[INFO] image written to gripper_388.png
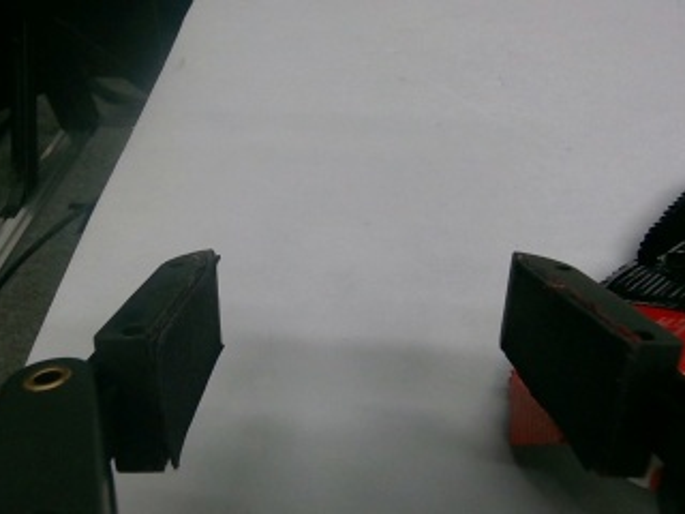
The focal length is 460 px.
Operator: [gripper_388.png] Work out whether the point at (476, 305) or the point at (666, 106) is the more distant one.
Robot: Farther: the point at (666, 106)
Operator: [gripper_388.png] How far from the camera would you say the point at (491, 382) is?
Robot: That's 0.123 metres.
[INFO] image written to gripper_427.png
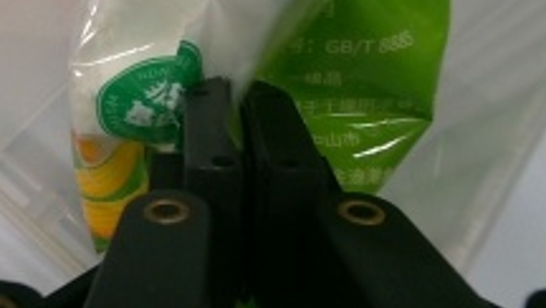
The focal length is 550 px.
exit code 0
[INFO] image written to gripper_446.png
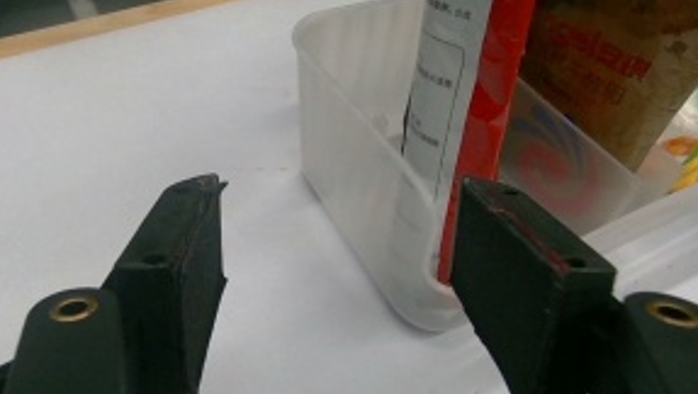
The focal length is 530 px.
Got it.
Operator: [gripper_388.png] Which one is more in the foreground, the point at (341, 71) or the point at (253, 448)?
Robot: The point at (253, 448) is closest.
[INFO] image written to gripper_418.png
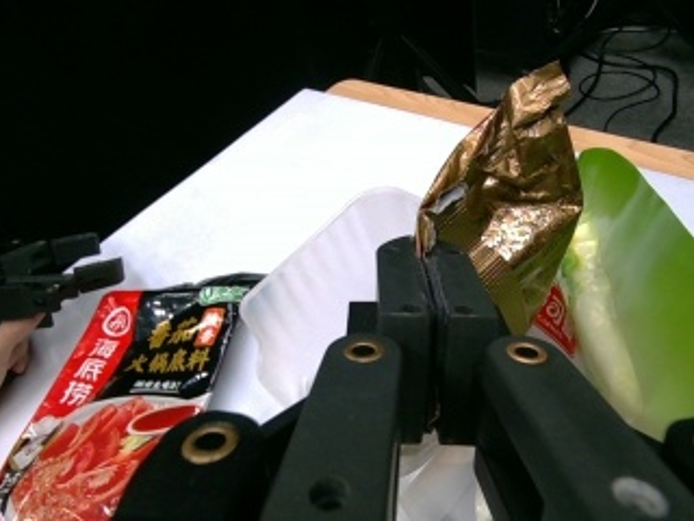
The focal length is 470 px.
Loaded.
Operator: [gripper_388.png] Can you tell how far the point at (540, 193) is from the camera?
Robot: It's 0.172 metres away.
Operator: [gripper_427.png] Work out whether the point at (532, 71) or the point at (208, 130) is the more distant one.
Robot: The farther one is the point at (532, 71).
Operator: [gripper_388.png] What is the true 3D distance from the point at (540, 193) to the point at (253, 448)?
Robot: Somewhere around 0.132 metres.
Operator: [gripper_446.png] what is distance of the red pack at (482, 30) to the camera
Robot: About 0.153 metres from the camera.
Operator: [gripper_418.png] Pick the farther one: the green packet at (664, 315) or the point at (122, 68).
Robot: The point at (122, 68) is further away.
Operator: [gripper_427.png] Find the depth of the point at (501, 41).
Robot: Roughly 0.206 metres.
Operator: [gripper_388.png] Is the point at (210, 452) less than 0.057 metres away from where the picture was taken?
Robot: No
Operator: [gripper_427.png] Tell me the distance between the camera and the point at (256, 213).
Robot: It's roughly 0.078 metres from the lens.
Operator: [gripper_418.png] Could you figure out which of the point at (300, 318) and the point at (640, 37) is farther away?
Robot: It would be the point at (640, 37).
